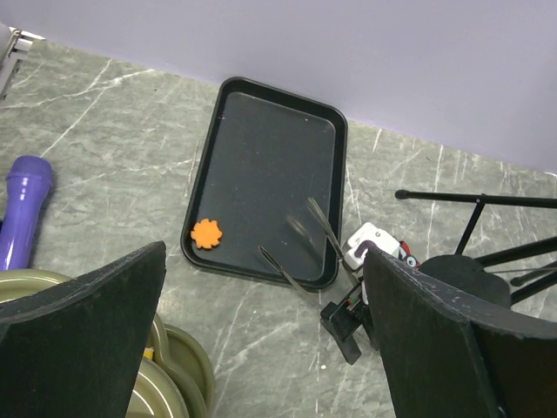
<question>How wide should I open the fingers to get around the black tray located at 274,147? Use centimeters. Return JSON.</question>
<answer>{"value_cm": 24.8}</answer>
<question>how wide the orange flower-shaped pastry located at 208,233 is? Use centimeters. Return JSON.</question>
<answer>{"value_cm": 4.1}</answer>
<question>For this image, determine the depth of the purple cylinder located at 23,209. Use centimeters. Return JSON.</question>
<answer>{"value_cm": 41.8}</answer>
<question>What's the depth of the orange flower-shaped pastry located at 208,233 in this frame? Use centimeters. Return JSON.</question>
<answer>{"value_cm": 50.0}</answer>
